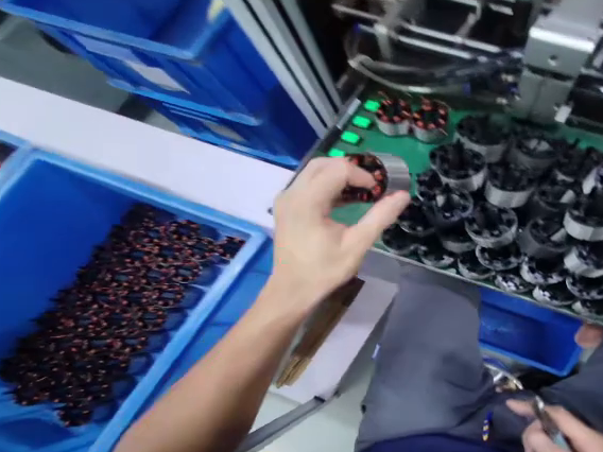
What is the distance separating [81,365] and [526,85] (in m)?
0.798

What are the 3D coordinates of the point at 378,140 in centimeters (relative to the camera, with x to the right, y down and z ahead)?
(10.8, -15.7, 50.7)

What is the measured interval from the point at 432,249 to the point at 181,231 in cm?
42.5

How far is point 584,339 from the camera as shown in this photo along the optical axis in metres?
0.671

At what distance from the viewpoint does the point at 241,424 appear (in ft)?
0.969

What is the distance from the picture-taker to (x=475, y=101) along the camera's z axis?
487 mm

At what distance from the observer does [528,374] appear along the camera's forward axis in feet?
2.655

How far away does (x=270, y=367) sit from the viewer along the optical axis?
0.961 feet

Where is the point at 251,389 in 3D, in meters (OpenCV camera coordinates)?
(-0.047, 0.185, 0.291)

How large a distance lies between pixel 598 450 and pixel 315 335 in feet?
2.192

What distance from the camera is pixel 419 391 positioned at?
0.357 meters

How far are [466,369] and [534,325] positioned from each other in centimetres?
74.3

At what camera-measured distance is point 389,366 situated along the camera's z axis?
15.79 inches

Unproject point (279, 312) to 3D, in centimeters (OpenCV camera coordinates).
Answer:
(-2.0, 9.3, 28.6)

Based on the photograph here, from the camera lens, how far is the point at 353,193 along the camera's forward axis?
0.296 metres

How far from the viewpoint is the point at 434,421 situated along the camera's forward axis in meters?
0.344

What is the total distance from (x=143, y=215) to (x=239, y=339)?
1.499 ft
